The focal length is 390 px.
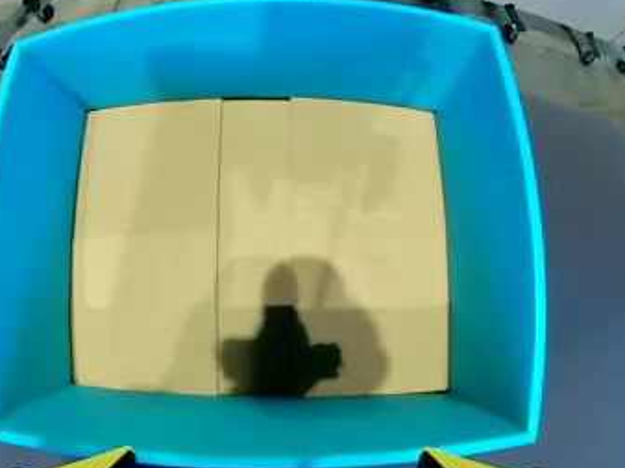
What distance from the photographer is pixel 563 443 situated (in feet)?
1.105

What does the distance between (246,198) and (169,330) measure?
0.136m

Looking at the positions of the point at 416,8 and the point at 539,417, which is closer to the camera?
the point at 539,417

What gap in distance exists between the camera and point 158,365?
0.312 meters

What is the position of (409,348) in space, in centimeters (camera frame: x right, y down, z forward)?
(8.9, 10.0, 33.4)

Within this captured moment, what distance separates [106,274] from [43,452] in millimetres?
208

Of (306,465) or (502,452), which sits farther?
(502,452)

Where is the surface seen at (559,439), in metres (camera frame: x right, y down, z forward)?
(0.292, 0.216, 0.337)

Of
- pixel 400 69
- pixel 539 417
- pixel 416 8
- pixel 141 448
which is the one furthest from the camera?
pixel 400 69

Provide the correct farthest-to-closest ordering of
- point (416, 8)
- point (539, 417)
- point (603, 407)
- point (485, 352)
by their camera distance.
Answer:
point (603, 407) > point (485, 352) > point (416, 8) > point (539, 417)

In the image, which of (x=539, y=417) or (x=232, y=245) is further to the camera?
(x=232, y=245)

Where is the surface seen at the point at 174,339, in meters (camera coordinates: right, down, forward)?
(-0.121, 0.090, 0.318)

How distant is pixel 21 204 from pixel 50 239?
0.174ft

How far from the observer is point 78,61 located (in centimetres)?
26.6

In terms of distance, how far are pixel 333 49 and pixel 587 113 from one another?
0.377m

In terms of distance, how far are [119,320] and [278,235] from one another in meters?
0.164

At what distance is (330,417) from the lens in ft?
0.854

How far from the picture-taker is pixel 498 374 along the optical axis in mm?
249

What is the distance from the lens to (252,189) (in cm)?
34.9

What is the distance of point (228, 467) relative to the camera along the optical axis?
0.591 feet

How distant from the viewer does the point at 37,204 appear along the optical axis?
266 mm

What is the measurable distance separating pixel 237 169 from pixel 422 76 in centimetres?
18.7

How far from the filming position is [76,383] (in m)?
0.300
